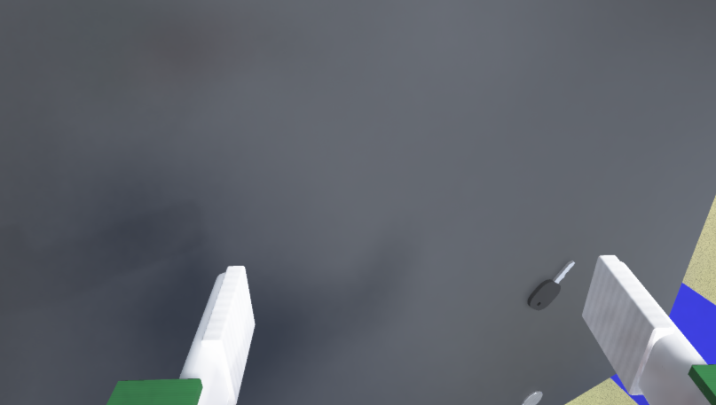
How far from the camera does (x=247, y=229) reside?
0.228 meters

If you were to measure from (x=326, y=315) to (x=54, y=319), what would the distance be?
0.452 feet

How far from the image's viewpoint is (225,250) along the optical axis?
0.228 meters

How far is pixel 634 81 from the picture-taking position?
0.293 metres

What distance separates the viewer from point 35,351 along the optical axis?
0.213m

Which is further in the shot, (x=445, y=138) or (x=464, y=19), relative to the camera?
(x=445, y=138)

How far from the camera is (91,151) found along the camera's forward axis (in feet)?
0.587

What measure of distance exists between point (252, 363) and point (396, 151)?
0.148 m

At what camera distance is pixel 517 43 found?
0.785ft

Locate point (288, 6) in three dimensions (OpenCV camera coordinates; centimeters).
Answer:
(-2.7, -7.5, 18.2)

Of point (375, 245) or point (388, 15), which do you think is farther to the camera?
point (375, 245)

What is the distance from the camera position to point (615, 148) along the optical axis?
320 millimetres

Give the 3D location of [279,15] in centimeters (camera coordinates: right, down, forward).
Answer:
(-3.0, -7.2, 18.3)

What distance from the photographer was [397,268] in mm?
288

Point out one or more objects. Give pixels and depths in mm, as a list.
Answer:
- key [547,290]: 373 mm
- coin [531,400]: 474 mm

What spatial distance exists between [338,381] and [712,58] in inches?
12.87

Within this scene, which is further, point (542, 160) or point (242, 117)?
point (542, 160)

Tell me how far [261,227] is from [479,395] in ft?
0.967
